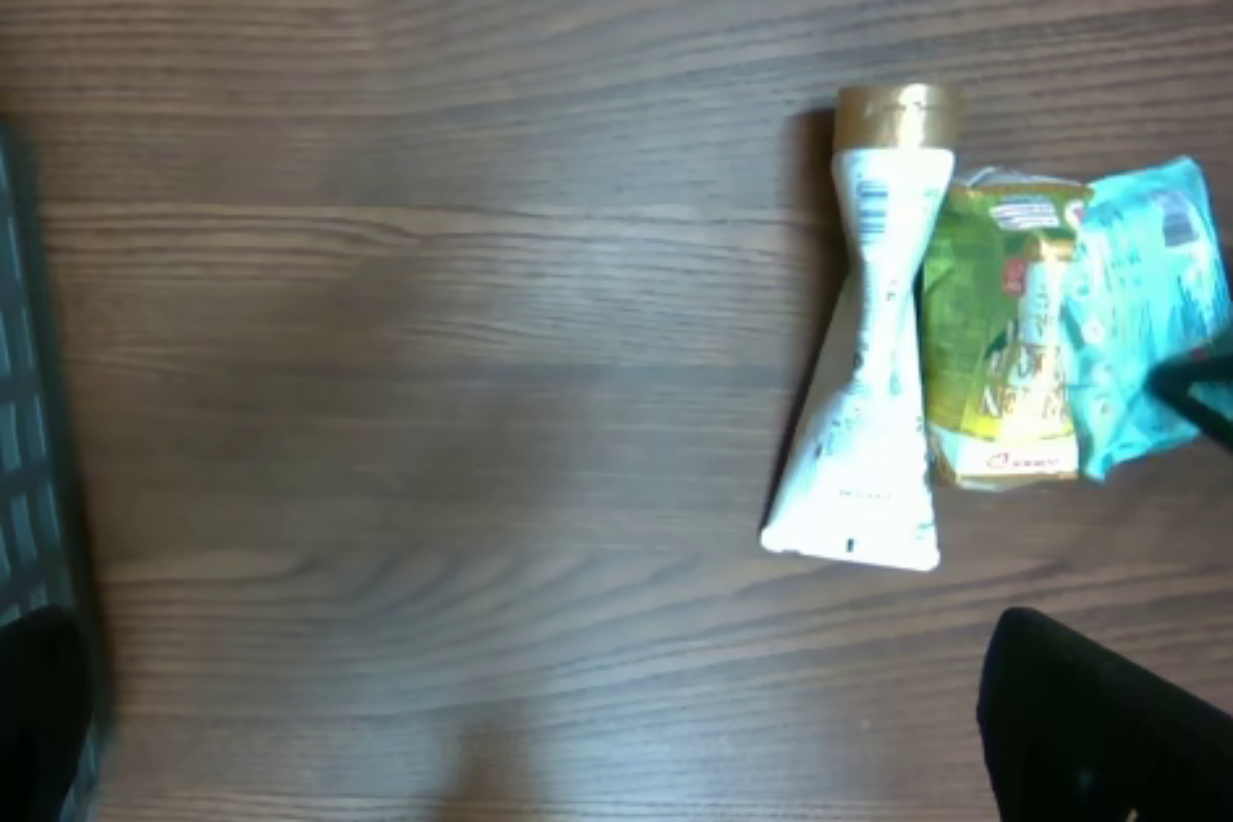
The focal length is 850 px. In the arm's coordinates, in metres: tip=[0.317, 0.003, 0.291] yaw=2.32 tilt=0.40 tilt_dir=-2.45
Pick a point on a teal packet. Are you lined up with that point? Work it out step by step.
Teal packet: pixel (1147, 299)
Spot straight below the gripper: (501, 391)
Error right in the image ≈ 0.283 m
Error up in the image ≈ 0.046 m
Image right, in the arm's axes = (cos(yaw), sin(yaw)) = (cos(2.32), sin(2.32)) = (-0.681, 0.732)
Image up, in the arm's axes = (-sin(yaw), cos(yaw)) = (-0.732, -0.681)
Move = error right × image right + error up × image up = 0.283 × (-0.681, 0.732) + 0.046 × (-0.732, -0.681) = (-0.226, 0.176) m
New position = tip + move = (0.317, 0.003) + (-0.226, 0.176) = (0.091, 0.179) m
Distance to move = √((-0.226)² + 0.176²) = 0.286 m
Lined up (within 0.02 m)? 0.286 ≥ 0.02, so no
